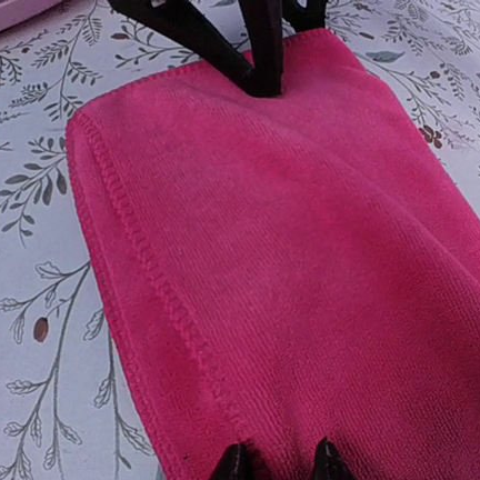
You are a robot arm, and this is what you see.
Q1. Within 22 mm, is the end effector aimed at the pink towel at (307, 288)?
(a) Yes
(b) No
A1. b

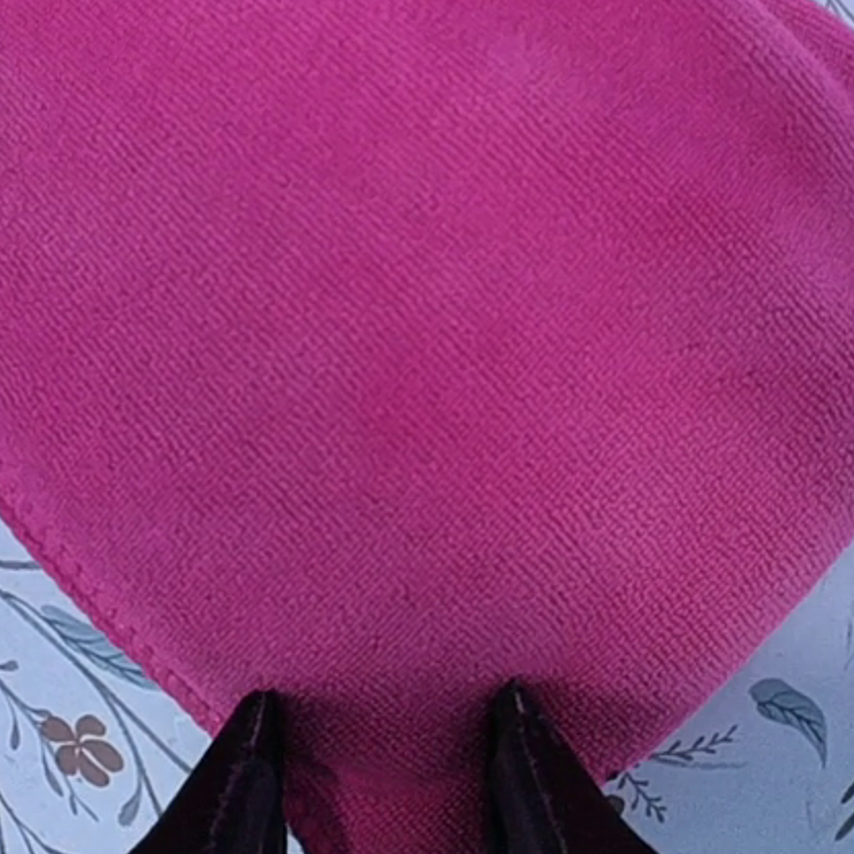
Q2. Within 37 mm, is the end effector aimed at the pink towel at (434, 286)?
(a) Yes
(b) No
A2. b

